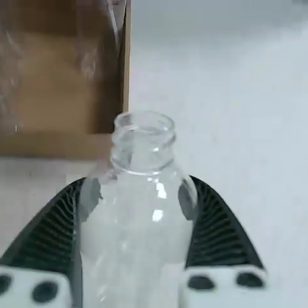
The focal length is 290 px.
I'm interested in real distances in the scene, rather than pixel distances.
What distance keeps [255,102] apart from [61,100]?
0.770 ft

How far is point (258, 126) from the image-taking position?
35.0 cm

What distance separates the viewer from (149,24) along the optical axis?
0.407 metres

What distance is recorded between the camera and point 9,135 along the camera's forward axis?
23.9 centimetres

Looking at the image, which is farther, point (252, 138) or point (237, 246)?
point (252, 138)

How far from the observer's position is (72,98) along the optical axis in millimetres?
323

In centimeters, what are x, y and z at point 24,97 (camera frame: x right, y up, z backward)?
(-14.2, 6.2, -31.2)

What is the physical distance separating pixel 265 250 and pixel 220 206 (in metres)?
0.192

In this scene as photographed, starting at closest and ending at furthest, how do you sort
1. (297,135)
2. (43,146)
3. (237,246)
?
(237,246) → (43,146) → (297,135)

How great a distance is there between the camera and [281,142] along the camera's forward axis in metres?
0.343

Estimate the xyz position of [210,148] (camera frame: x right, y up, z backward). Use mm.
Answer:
(62, 6, -321)

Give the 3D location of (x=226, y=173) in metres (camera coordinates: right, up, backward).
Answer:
(0.076, -0.021, -0.309)

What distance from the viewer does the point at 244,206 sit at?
11.50 inches

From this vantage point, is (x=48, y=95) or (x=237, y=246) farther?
(x=48, y=95)

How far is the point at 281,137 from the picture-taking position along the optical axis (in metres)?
0.346

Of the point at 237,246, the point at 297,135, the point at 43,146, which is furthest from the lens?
the point at 297,135

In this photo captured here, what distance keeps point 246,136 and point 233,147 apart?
0.025 metres

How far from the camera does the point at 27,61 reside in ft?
1.098

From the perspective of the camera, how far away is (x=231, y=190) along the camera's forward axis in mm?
300

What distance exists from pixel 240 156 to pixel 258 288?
0.849ft

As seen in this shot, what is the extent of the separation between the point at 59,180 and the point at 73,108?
88 millimetres

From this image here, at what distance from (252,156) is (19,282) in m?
0.293
